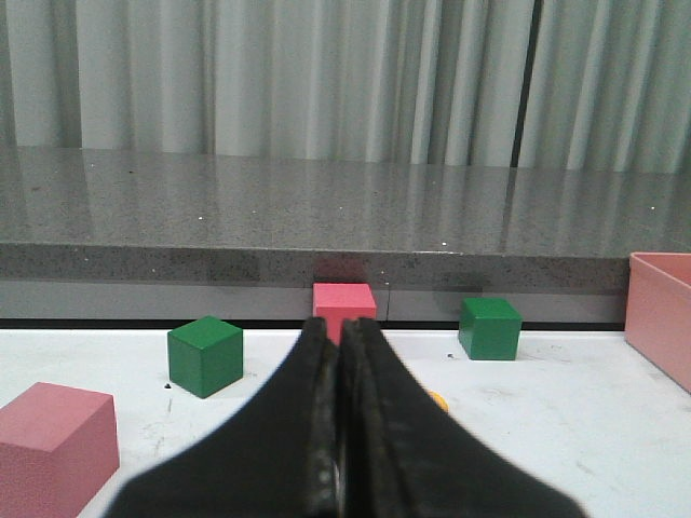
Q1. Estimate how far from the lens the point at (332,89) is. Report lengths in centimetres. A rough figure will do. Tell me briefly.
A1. Measured from the camera, the point at (332,89) is 115 centimetres away.

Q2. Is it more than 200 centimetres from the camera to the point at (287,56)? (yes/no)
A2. No

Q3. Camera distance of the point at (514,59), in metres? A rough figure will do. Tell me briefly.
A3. In this image, the depth of the point at (514,59) is roughly 1.15 metres.

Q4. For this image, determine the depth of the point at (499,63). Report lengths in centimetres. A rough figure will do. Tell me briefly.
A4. In camera coordinates, the point at (499,63) has a depth of 116 centimetres.

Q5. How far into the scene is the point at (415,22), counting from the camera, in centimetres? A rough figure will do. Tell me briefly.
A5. The distance from the camera to the point at (415,22) is 113 centimetres.

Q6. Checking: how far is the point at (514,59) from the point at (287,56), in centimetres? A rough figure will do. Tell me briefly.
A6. From the point at (514,59) to the point at (287,56) it is 49 centimetres.

